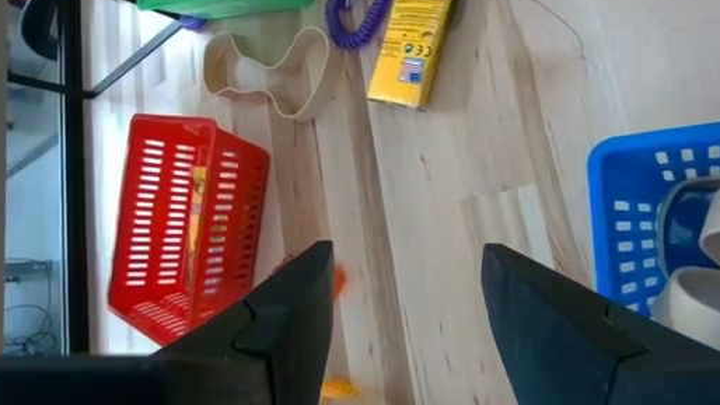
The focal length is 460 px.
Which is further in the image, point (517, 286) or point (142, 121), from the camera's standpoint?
point (142, 121)

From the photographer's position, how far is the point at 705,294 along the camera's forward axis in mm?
138

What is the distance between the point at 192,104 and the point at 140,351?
23.7 centimetres

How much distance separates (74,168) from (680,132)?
58.0 centimetres

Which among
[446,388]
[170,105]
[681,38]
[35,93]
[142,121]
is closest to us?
[681,38]

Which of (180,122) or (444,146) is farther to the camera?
(180,122)

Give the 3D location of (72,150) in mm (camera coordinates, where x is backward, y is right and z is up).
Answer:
(-527, -336, 61)

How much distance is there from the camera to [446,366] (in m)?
0.24

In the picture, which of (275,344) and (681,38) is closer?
(275,344)

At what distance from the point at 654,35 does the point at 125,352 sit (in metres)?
0.49

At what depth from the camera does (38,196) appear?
559 mm

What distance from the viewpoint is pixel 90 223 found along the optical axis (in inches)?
20.23

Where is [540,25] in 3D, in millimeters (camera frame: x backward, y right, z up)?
(-216, 87, 86)

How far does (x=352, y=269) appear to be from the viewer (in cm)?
28.0

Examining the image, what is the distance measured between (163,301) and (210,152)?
151 millimetres

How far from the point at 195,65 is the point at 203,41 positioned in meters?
0.02

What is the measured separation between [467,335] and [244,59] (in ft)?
0.85

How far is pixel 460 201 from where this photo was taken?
0.24m

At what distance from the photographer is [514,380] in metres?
0.09

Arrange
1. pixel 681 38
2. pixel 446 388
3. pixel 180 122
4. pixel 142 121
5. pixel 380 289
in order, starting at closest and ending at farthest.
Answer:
pixel 681 38 < pixel 446 388 < pixel 380 289 < pixel 180 122 < pixel 142 121

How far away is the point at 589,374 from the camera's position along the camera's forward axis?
6.4cm

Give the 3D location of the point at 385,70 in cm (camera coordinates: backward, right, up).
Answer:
(-25.2, 1.5, 7.4)

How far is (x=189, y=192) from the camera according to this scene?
0.38 m
